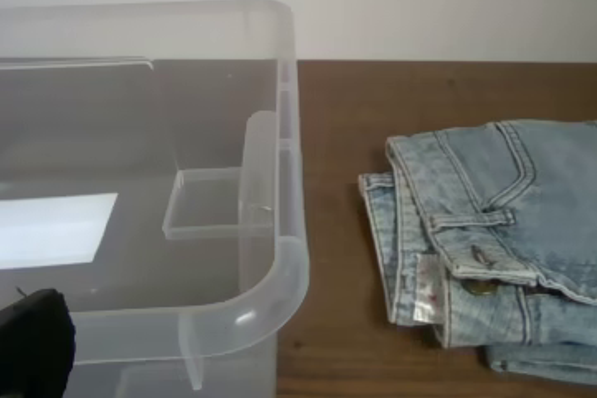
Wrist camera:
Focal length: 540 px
Suppose a toy car drives from the garment at pixel x=553, y=207 straight to the photo's right side. Does it have to cross the middle of the photo? Answer: no
If I flick the garment at pixel x=553, y=207 sideways toward whichever left-or-right border of the image is farthest, does it go left or right? Answer: left
